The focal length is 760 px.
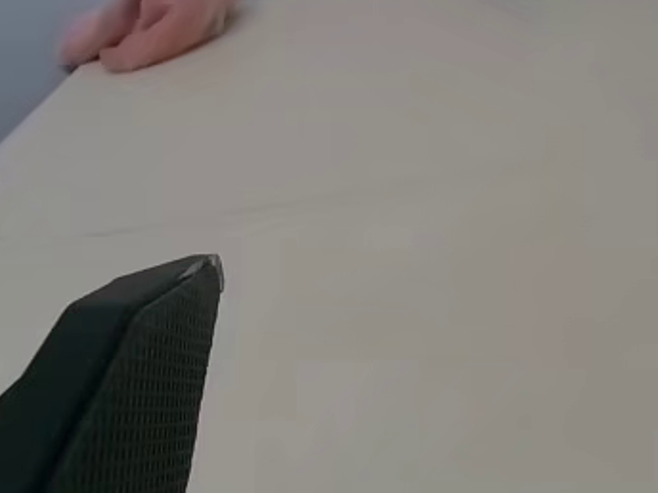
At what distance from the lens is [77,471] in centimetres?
6.5

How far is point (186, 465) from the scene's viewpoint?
0.303 feet

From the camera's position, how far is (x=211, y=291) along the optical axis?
105mm

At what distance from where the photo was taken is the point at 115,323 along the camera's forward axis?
0.252ft

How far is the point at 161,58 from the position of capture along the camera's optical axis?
0.59 metres

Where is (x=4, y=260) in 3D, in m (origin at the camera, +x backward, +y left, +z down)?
(-0.397, 0.161, 0.007)

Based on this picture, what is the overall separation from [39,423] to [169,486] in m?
0.02

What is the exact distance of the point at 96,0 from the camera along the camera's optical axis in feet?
2.21

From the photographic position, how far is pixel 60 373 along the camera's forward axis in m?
0.07

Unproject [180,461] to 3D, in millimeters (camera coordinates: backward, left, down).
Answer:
(-90, 17, 25)

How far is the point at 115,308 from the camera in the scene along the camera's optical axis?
0.262ft

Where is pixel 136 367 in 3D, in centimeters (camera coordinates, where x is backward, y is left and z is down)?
(-7.7, 1.9, 1.2)

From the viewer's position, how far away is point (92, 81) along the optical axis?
1.982 feet

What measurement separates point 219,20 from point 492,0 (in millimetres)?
216

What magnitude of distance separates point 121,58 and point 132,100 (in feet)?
0.21
